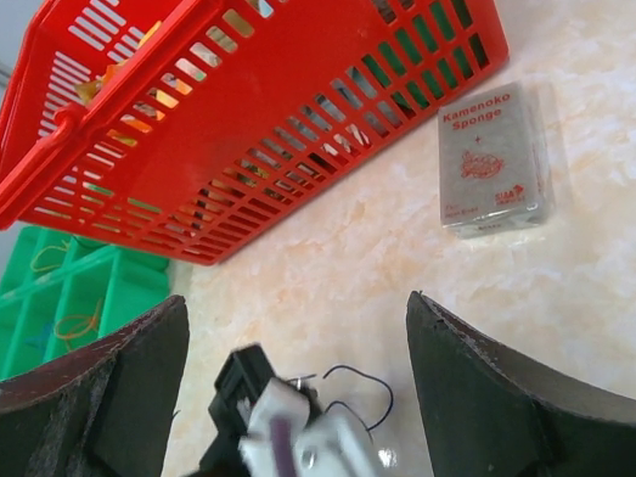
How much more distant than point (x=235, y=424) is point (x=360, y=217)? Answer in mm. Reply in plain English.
Approximately 204 mm.
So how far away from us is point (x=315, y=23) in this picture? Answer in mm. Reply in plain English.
322 mm or so.
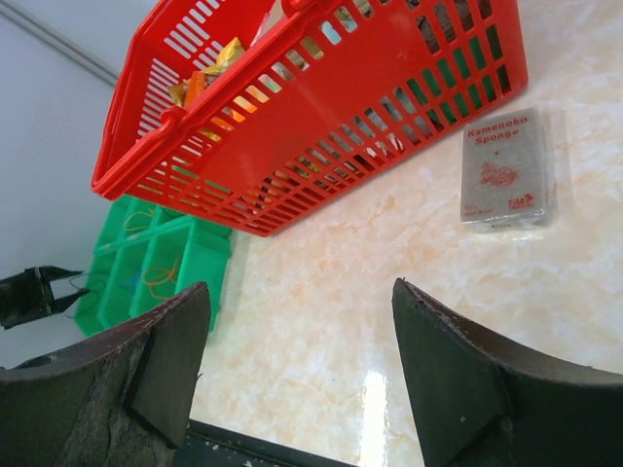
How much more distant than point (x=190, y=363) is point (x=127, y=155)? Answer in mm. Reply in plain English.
Approximately 241 mm.
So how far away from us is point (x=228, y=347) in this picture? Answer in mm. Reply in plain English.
538 mm or so.
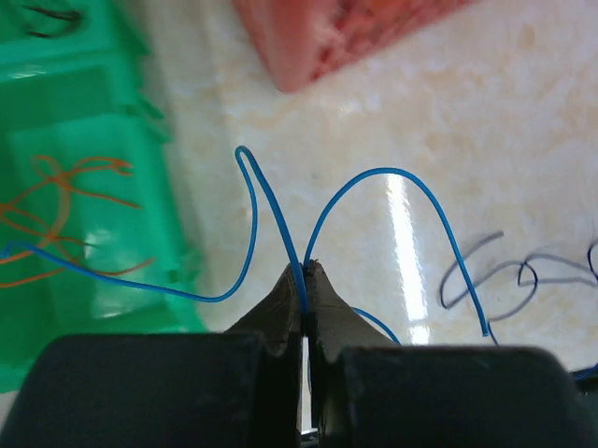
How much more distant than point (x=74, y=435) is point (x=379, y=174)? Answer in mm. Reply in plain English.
Approximately 248 mm.
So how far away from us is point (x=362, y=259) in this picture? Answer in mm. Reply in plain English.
280 mm or so.
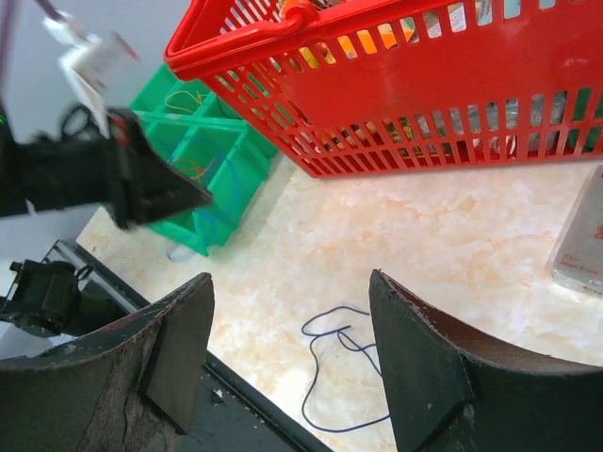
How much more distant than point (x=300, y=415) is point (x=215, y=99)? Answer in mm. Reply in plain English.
Approximately 211 mm.
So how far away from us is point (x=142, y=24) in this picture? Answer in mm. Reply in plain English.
778 mm or so.
